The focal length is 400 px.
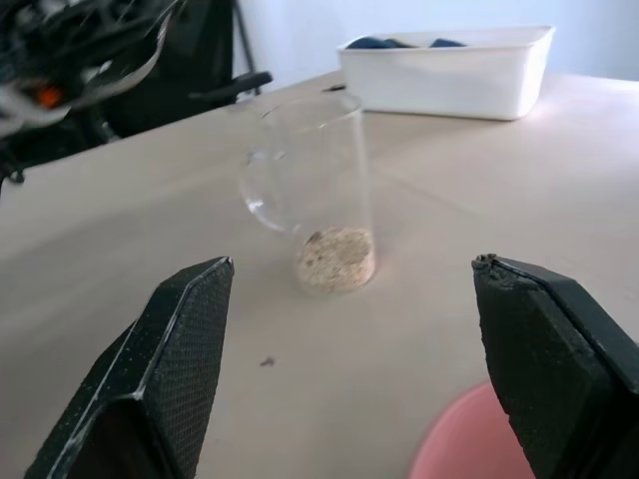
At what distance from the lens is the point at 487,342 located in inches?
3.60

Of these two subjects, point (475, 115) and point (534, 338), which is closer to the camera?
point (534, 338)

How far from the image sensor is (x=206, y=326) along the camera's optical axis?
0.08 meters

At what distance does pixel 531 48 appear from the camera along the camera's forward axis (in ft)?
1.31

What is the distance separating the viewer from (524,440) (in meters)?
0.07

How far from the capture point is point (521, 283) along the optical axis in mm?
75

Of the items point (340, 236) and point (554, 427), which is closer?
point (554, 427)

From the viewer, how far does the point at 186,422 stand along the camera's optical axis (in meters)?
0.07

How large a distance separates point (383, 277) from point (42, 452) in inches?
9.31

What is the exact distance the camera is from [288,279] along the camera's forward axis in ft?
0.95

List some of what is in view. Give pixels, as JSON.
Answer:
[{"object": "glass mug", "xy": [317, 180]}]

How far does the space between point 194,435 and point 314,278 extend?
20.6 cm

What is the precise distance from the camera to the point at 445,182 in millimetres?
367

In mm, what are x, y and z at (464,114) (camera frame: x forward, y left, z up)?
(479, -184, 153)

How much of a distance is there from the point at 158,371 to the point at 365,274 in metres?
0.22

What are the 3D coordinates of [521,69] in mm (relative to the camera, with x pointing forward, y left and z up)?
(415, -221, 181)

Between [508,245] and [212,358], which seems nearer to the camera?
[212,358]

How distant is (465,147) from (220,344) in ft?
1.32
